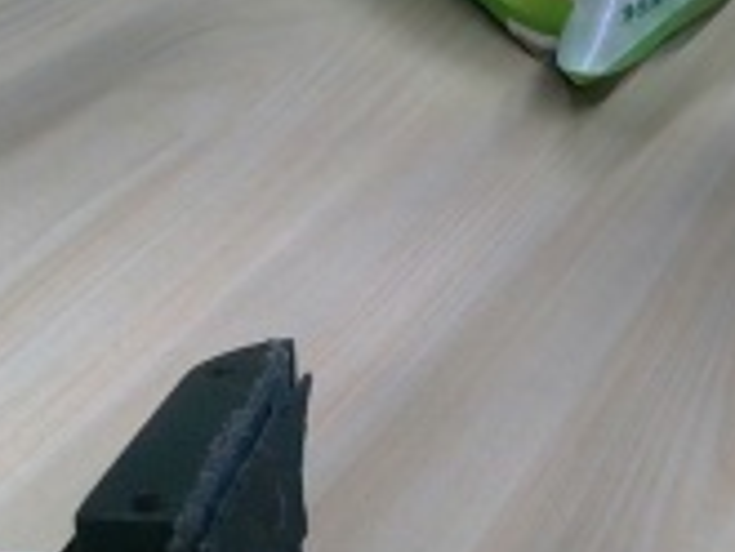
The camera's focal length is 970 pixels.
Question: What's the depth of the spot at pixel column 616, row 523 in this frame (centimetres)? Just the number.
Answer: 18.6

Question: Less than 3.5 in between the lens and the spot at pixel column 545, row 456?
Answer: no

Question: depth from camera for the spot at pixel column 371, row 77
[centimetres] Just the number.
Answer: 28.4

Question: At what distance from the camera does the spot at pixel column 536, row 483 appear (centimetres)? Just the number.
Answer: 19.2

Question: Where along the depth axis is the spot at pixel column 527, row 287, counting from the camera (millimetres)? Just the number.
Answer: 230

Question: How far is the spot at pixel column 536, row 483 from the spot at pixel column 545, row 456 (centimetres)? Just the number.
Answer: 0.7

